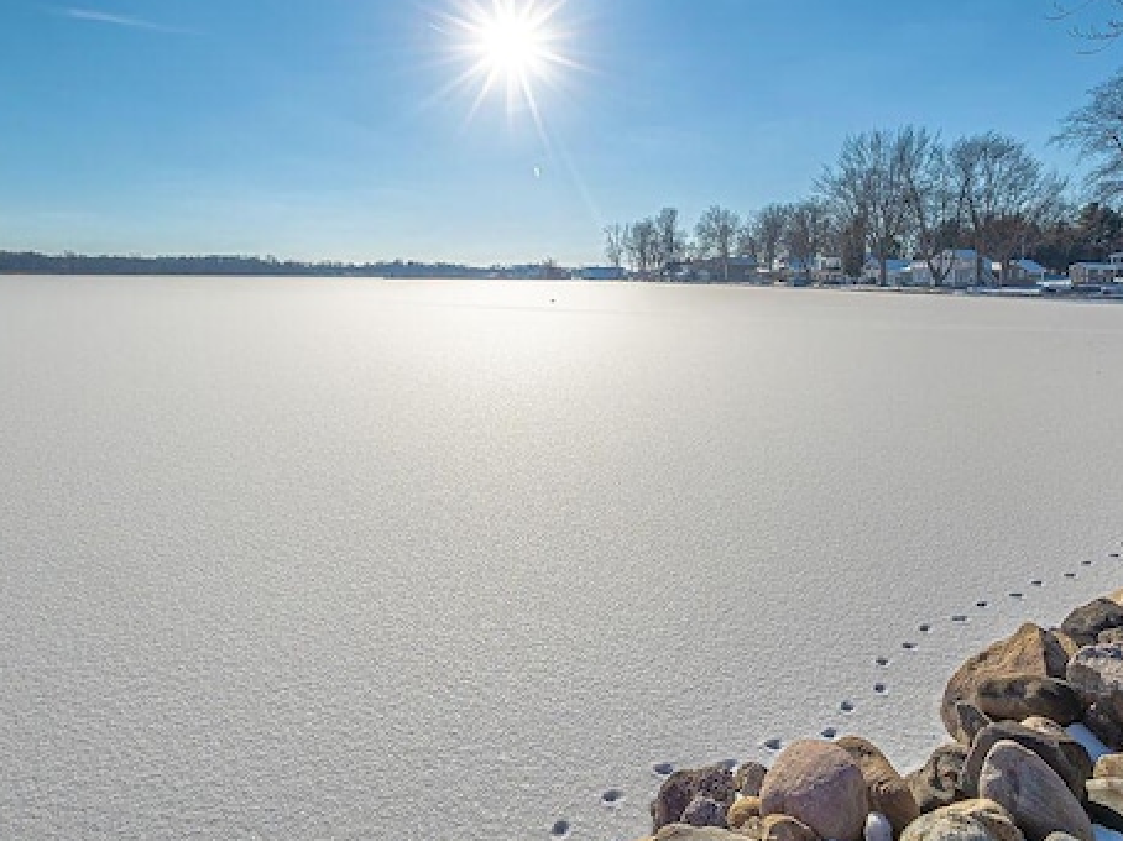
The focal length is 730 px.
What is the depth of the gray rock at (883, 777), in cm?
175.6
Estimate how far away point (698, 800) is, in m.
1.837
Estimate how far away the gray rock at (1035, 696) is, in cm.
208.8
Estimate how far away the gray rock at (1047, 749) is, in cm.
177.5
